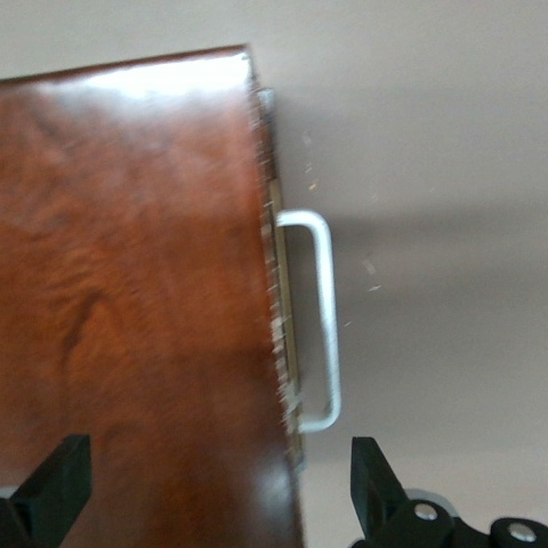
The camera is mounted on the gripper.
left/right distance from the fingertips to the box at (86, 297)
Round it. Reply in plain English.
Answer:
To be in line with the box at (86, 297), the fingertips should slide 0.08 m left.
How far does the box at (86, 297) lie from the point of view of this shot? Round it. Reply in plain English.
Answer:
In camera coordinates, the box at (86, 297) has a depth of 0.25 m.
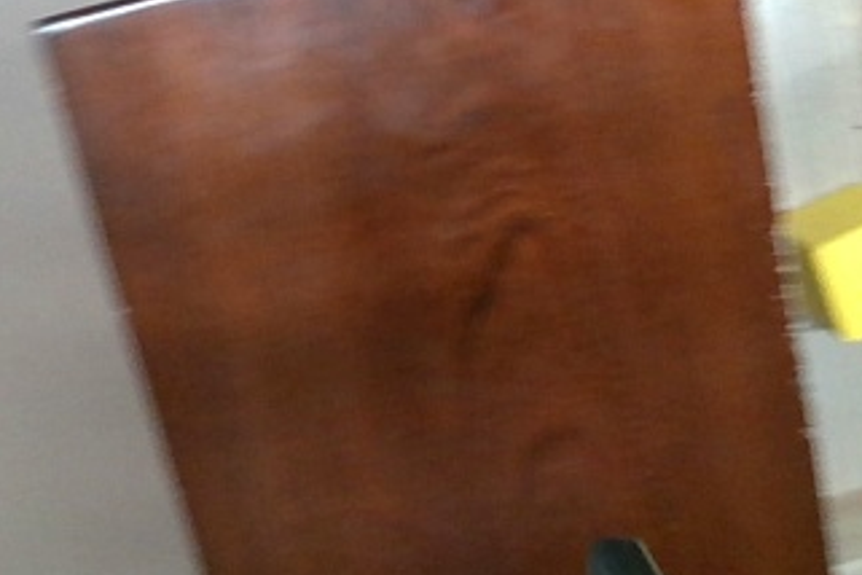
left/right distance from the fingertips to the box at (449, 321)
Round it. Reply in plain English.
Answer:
To be in line with the box, the fingertips should slide 0.05 m right.
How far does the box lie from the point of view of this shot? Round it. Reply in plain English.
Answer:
In camera coordinates, the box has a depth of 0.40 m.
